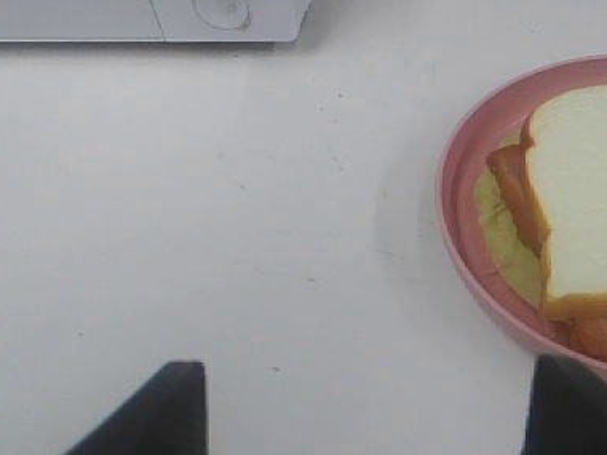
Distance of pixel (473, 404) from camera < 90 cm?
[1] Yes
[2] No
[1]
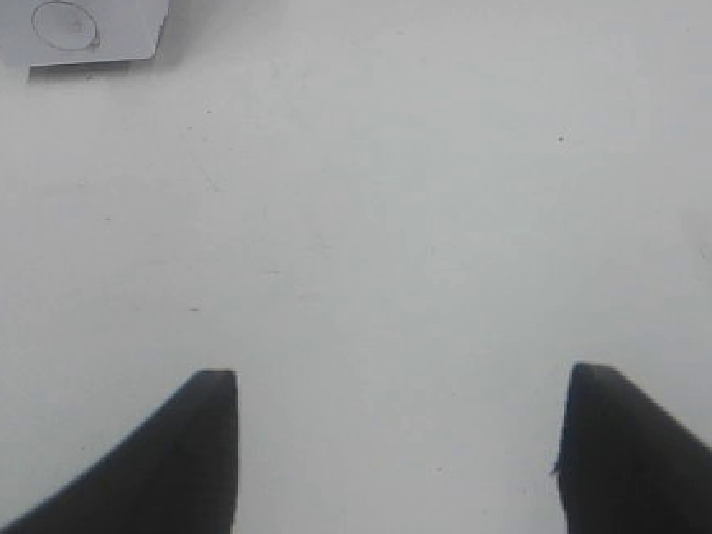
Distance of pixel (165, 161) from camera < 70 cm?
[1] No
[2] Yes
[2]
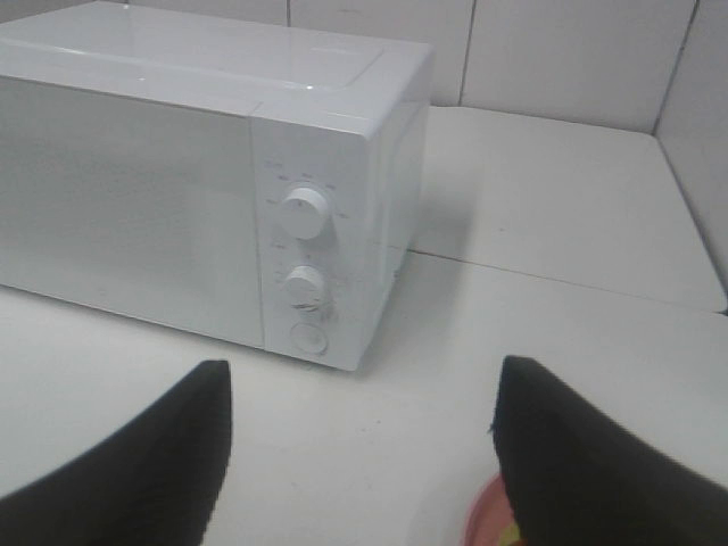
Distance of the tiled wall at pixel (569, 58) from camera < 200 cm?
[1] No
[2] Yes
[2]
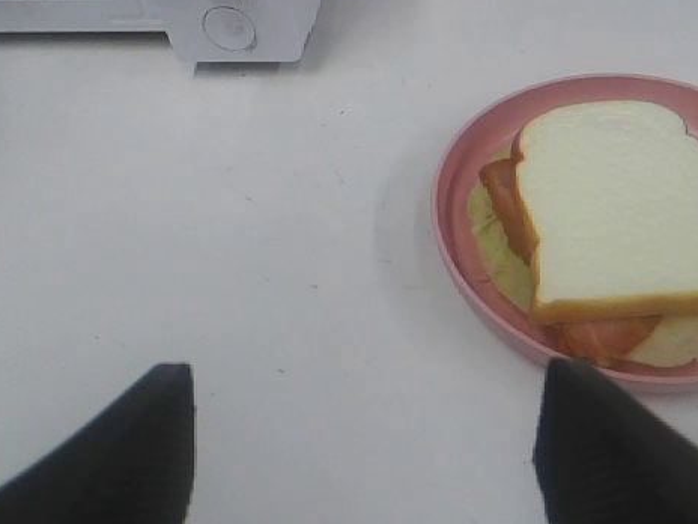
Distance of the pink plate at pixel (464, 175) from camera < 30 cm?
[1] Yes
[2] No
[2]
